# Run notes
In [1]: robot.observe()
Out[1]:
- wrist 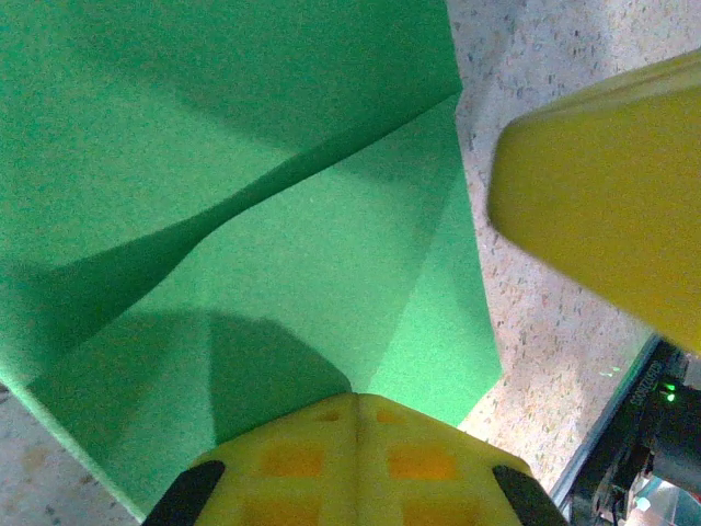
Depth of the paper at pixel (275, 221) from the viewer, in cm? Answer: 7.1
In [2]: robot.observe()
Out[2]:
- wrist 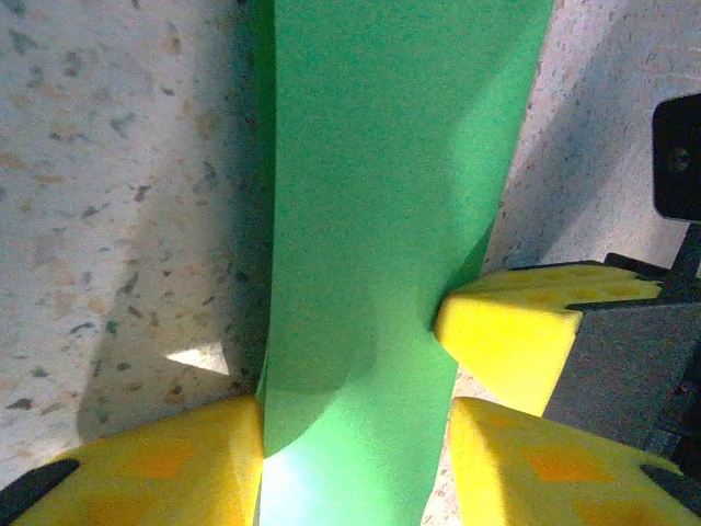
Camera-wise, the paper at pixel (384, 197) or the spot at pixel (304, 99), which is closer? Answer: spot at pixel (304, 99)
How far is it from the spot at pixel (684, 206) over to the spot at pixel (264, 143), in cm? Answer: 15.3
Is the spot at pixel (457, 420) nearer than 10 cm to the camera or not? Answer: Yes
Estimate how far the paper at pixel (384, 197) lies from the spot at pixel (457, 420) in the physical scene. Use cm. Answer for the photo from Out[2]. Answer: 5.2
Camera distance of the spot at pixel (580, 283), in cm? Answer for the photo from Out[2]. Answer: 13.3
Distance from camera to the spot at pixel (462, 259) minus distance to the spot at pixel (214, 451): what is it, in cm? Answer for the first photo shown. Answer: 4.3
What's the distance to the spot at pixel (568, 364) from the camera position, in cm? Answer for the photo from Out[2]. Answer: 11.2
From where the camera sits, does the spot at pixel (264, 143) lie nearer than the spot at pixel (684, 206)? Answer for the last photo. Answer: Yes
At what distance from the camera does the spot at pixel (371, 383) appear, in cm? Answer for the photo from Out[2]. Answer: 12.6
